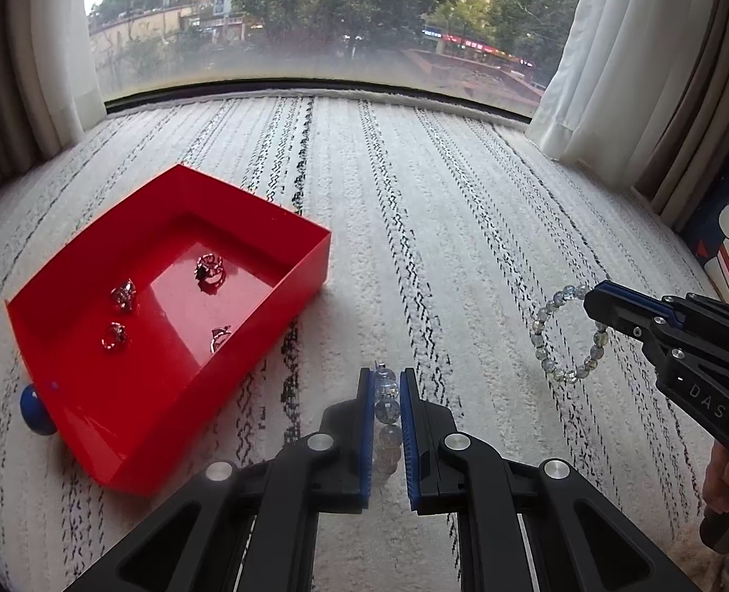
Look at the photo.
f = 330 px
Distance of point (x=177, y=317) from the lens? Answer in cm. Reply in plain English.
Measured from the camera, point (x=177, y=317) is 21.3 centimetres away.
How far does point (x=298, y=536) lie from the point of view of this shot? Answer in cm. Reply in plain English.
The depth of point (x=298, y=536) is 4.9 centimetres.
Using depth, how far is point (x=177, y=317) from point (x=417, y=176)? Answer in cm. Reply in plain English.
Straight-line distance, point (x=177, y=317) to point (x=417, y=176): 30.6 centimetres.
